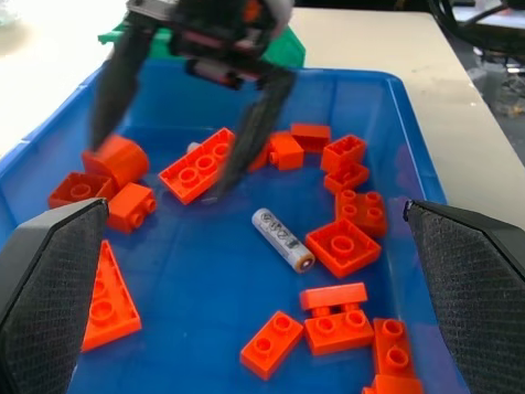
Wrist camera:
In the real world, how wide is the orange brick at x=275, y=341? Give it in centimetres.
roughly 1.6 cm
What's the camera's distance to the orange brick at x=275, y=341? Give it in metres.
roughly 0.204 m
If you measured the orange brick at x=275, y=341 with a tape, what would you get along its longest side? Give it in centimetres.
roughly 3.1 cm
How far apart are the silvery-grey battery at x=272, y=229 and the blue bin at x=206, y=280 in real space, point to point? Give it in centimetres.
roughly 4.9 cm
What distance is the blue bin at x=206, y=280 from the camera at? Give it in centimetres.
roughly 24.4 cm
